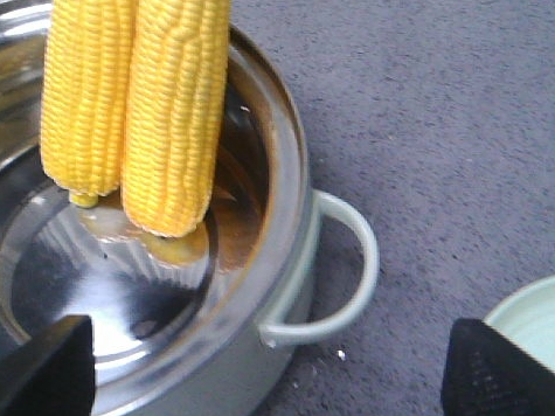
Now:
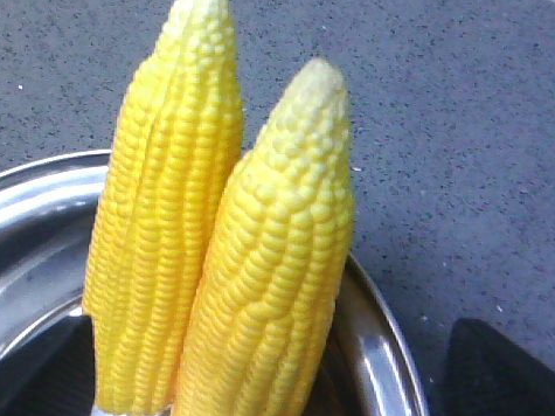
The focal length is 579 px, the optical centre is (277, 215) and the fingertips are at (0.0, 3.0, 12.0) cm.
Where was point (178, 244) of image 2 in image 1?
[115, 18]
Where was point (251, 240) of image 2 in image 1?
out of view
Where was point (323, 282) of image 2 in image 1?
[217, 11]
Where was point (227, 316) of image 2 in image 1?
[158, 45]
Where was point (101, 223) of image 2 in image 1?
[57, 10]
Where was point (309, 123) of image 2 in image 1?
out of view
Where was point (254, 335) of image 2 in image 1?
[177, 54]
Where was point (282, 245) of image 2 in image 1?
out of view
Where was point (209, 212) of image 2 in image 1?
out of view
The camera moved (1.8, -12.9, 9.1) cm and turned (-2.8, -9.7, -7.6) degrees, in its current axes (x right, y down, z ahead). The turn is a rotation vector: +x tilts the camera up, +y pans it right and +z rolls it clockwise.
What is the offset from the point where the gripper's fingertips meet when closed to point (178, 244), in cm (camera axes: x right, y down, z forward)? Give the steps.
Same point in image 1: (115, 18)
Lens distortion: small
Corrected for the turn = (115, 18) rotated by (2.8, 9.7, 7.6) degrees = (243, -21)
Shift in y = -21 - 244 = -265 px
Pixels from centre = -21 - 215 = -236 px
Depth = (focal length * move down - pixels from centre * move ahead) / shift = (579 * (-12.9) - (-236) * 9.1) / (-265) = (-7469.1 - (-2147.6)) / (-265) = -5321.5 / (-265) = 20.1 cm
Right of the camera = (x - centre x) * depth / focal length = (178 - 277) * 20.1 / 579 = -3.4 cm
Down from the camera = (y - centre y) * depth / focal length = (244 - 215) * 20.1 / 579 = 1.0 cm
From the fingertips = (right, down, depth) - fingertips = (-3.4, 1.0, 20.1) - (0.0, 3.0, 12.0) = (-3.4, -2.0, 8.1) cm
Between the fingers? no
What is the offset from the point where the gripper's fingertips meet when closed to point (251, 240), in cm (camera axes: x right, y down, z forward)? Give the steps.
Same point in image 1: out of view, so can't triangulate
Depth by eye ~ 16.9 cm
Right of the camera = (x - centre x) * depth / focal length = (251 - 277) * 16.9 / 579 = -0.8 cm
Down from the camera = (y - centre y) * depth / focal length = (240 - 215) * 16.9 / 579 = 0.7 cm
From the fingertips = (right, down, depth) - fingertips = (-0.8, 0.7, 16.9) - (0.0, 3.0, 12.0) = (-0.8, -2.3, 4.9) cm
Between the fingers? no
